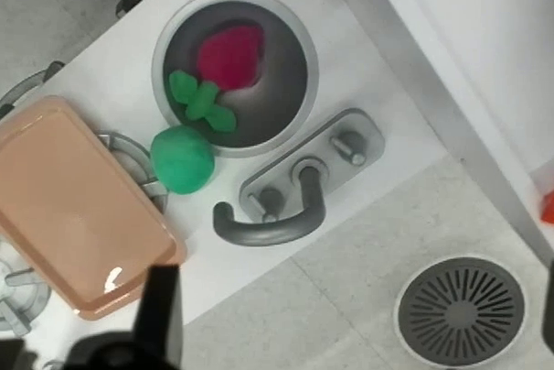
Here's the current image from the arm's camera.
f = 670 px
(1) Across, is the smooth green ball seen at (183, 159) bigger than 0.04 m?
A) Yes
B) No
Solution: A)
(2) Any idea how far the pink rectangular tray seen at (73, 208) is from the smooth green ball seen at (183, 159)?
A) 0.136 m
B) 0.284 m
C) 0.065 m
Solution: A)
